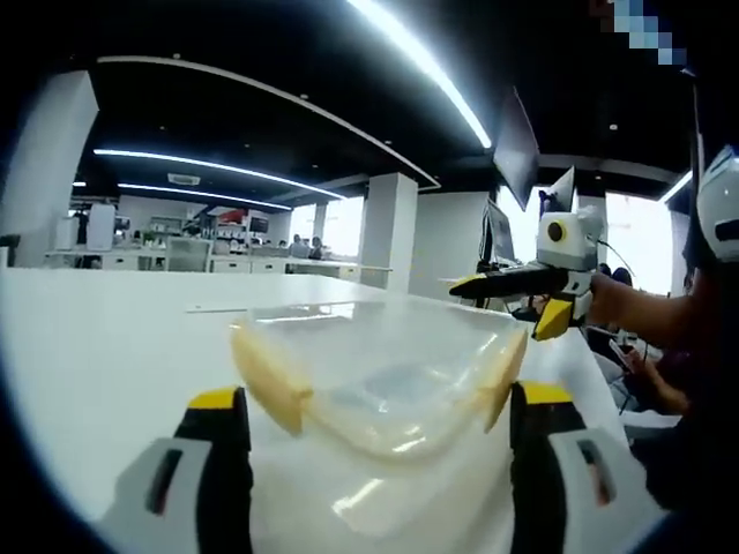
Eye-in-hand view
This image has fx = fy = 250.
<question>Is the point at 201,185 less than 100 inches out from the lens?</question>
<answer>no</answer>
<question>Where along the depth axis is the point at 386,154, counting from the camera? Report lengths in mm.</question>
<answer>approximately 3877 millimeters</answer>
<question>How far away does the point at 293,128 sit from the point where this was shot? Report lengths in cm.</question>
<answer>approximately 302.2 centimeters</answer>
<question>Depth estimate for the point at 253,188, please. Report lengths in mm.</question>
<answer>approximately 5281 millimeters</answer>
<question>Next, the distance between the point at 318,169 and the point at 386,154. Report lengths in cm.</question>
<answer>approximately 152.6 centimeters</answer>
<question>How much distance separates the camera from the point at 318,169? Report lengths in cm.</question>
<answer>approximately 456.5 centimeters</answer>
